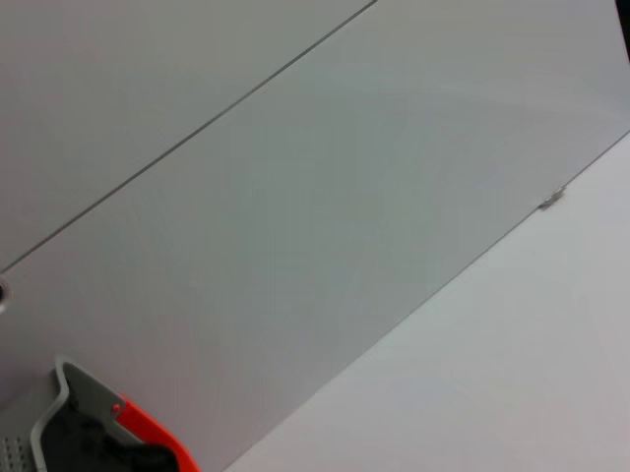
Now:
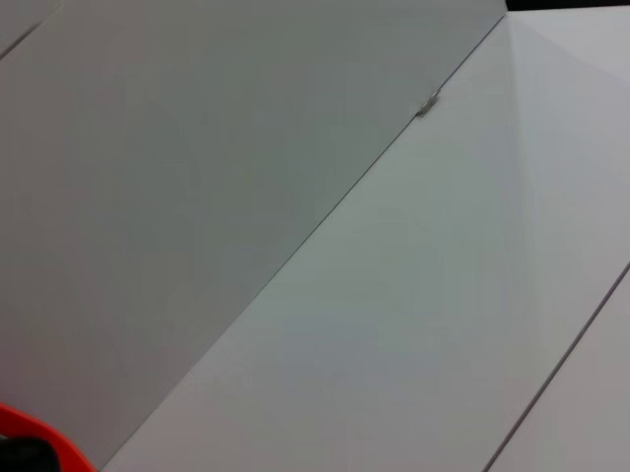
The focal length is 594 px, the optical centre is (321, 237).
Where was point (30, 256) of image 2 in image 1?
[189, 288]
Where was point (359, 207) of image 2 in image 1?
[472, 287]
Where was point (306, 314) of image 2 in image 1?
[410, 379]
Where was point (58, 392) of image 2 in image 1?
[186, 409]
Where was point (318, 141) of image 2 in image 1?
[443, 220]
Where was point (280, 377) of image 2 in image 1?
[379, 434]
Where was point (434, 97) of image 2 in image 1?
[559, 193]
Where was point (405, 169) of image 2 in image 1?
[521, 258]
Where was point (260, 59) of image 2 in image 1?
[404, 145]
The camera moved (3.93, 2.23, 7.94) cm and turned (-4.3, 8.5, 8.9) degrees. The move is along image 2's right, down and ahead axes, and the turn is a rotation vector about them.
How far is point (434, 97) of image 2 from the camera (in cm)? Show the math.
Match in image 1: (559, 193)
Lens distortion: small
With the camera's turn undone = (559, 193) rotated by (4.3, -8.5, -8.9) degrees = (451, 122)
Shift in y = 122 - 97 = 25 px
Pixels from centre = 122 - 237 = -115 px
Depth = (focal length * move down - pixels from centre * move ahead) / shift = (594 * 2.23 - (-115) * 7.94) / 25 = (1324.62 - (-913.1)) / 25 = 2237.72 / 25 = 89.5 cm
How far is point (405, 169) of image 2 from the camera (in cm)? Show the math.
Match in image 1: (521, 258)
Lens distortion: small
With the camera's turn undone = (521, 258) rotated by (4.3, -8.5, -8.9) degrees = (425, 190)
Shift in y = 190 - 169 = 21 px
Pixels from centre = 190 - 237 = -47 px
Depth = (focal length * move down - pixels from centre * move ahead) / shift = (594 * 2.23 - (-47) * 7.94) / 21 = (1324.62 - (-373.18)) / 21 = 1697.8 / 21 = 80.8 cm
